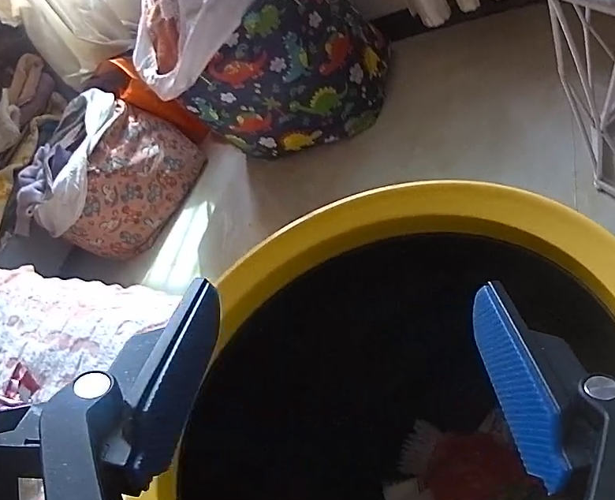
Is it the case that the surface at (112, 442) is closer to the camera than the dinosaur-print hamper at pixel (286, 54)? Yes.
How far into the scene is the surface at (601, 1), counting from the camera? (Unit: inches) 15.1 in.
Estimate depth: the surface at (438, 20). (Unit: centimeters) 104.2 cm.
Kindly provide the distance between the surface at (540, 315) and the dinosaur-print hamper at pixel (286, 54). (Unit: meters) 0.934 m.
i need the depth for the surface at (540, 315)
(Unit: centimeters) 22.5 cm.
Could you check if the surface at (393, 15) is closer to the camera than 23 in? No.
